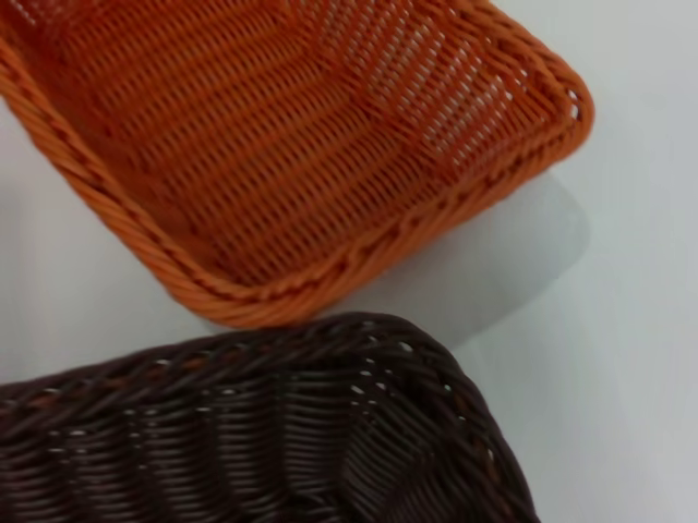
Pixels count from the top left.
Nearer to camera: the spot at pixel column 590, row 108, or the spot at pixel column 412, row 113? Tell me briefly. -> Pretty sure it's the spot at pixel column 590, row 108.
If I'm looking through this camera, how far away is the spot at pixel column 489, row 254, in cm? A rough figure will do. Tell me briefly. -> About 35 centimeters.
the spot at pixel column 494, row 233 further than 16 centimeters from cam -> yes
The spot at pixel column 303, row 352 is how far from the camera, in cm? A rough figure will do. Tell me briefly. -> Somewhere near 21 centimeters.
